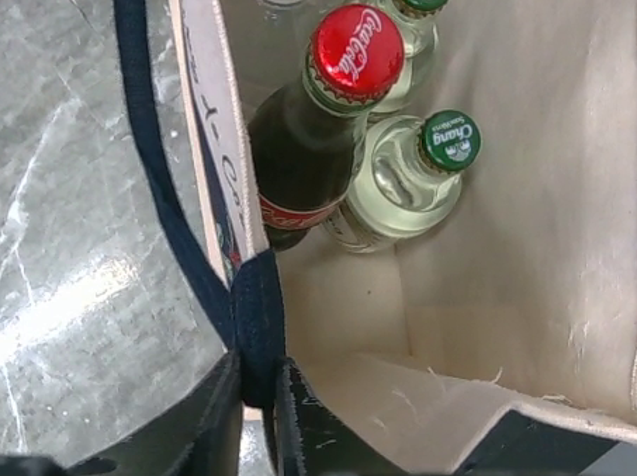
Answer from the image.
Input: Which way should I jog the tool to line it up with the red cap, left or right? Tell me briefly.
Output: Hmm, right.
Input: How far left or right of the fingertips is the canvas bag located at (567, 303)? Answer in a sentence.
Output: I'd say 12.1cm right.
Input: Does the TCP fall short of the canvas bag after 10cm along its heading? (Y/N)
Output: N
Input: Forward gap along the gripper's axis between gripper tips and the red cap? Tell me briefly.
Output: 7.3cm more.
